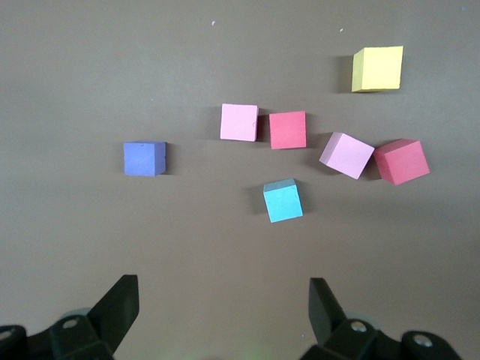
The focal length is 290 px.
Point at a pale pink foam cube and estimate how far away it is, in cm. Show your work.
Location: (238, 118)
Opposite edges: (221, 120), (256, 123)
Apparent size = √((256 − 221)² + (123 − 120)²) = 35 px
Actual size ≈ 6.0 cm
Depth = focal length × actual size / apparent size = 290 × 6.0 / 35 = 49.7 cm
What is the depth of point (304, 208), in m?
0.582
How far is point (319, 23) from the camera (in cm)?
50.9
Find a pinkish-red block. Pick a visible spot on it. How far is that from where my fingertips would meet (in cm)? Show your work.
Where the fingertips would meet: pixel (224, 293), depth ≈ 16.4 cm
Pinkish-red block: pixel (287, 125), depth ≈ 49.4 cm
Ahead = object depth − fingertip depth = 49.4 − 16.4 = 33.0 cm
Right of the fingertips ≈ 8.7 cm
Down from the fingertips ≈ -16.0 cm
Distance = √(ahead² + right² + down²) = √(33.0² + 8.7² + (-16.0)²) = 37.7 cm
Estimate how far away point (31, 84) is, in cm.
57.2
